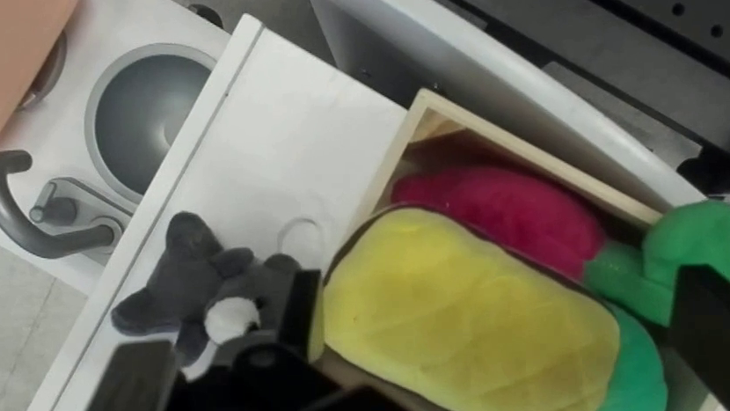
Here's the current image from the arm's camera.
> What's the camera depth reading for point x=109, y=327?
I'd say 26.2 centimetres.
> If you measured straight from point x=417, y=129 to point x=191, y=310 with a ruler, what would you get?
Around 10.5 centimetres, point to point.
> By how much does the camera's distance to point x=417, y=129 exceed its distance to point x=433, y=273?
3.8 centimetres, approximately.
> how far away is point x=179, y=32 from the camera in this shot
63.1 centimetres or so.
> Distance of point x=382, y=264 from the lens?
Around 16.8 centimetres.
